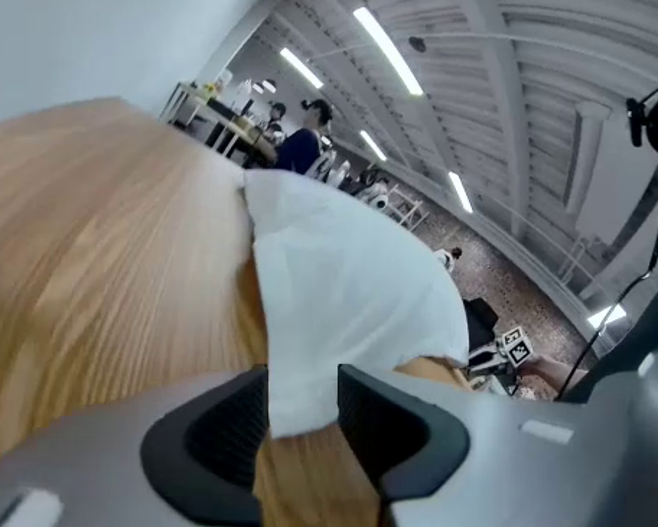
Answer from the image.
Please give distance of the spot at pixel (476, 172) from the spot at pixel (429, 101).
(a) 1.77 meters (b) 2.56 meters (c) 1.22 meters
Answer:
(a)
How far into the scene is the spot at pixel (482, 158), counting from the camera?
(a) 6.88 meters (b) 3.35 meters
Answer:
(b)
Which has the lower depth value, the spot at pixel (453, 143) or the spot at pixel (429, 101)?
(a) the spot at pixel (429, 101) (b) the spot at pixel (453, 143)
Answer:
(a)
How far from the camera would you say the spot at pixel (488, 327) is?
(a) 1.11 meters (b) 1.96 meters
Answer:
(b)
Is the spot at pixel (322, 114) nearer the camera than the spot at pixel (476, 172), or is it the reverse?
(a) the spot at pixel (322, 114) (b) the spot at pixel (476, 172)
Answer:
(a)
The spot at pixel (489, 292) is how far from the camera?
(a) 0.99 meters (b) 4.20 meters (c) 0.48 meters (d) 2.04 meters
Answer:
(b)
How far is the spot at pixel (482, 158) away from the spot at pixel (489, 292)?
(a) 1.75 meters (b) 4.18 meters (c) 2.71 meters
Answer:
(c)
